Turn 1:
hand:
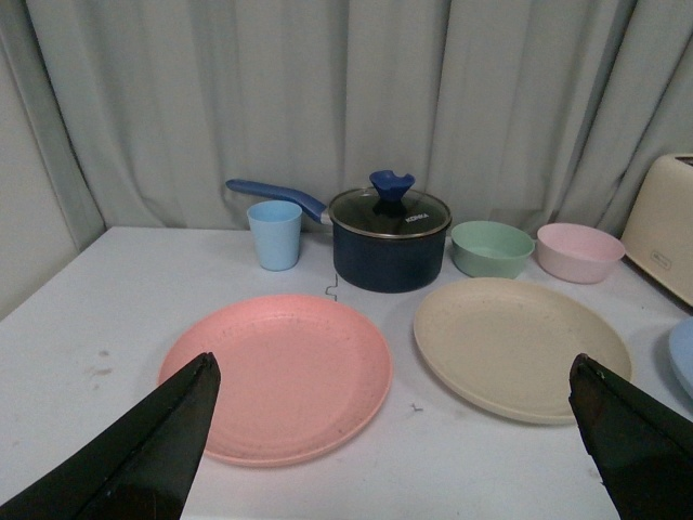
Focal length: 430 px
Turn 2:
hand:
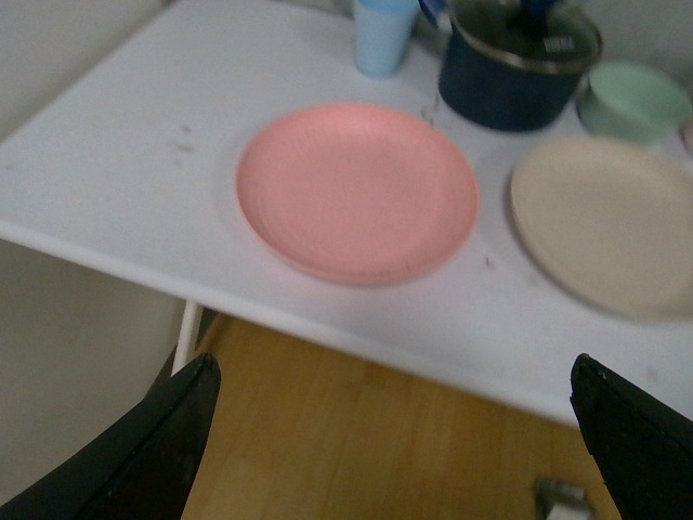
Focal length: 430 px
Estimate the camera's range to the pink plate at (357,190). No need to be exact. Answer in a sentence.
The depth is 43 centimeters.
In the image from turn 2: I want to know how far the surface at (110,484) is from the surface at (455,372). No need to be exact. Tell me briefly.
Roughly 30 centimeters in a straight line.
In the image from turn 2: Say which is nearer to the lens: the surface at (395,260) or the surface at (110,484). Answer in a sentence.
It looks like the surface at (110,484) is nearer.
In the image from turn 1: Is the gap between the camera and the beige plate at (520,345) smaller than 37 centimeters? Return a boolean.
false
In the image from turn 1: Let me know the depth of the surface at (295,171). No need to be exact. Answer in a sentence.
It's about 65 centimeters away.
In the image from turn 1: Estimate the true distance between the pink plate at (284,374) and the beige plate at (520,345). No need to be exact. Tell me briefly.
Estimated: 26 centimeters.
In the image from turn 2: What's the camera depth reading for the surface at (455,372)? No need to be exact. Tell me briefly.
About 34 centimeters.
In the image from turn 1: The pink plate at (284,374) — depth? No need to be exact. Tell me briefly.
Around 45 centimeters.
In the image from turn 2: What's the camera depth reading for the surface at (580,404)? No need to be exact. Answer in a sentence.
It's about 9 centimeters away.
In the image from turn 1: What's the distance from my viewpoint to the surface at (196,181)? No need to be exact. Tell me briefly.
66 centimeters from the camera.
